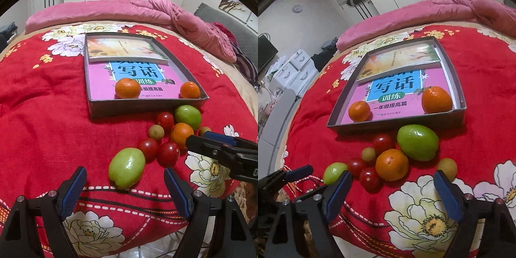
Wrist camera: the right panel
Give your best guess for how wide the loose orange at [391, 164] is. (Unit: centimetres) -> 4.2 centimetres.
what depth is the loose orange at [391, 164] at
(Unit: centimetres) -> 13.6 centimetres.
